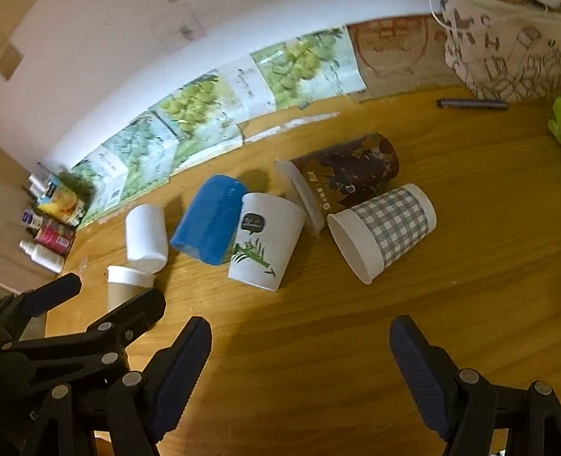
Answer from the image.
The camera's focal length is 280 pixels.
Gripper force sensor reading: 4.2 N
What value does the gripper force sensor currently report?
The gripper force sensor reports 4.2 N.

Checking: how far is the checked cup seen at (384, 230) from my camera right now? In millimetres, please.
217 mm

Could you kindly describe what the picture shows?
Several cups of different colours and patterns lie or stand on a wooden surface near a tiled wall, with black gripper parts visible at the lower edge.

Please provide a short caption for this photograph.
Assorted cups on a wooden table

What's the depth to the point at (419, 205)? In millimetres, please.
223 mm

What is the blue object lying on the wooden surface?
A blue cup

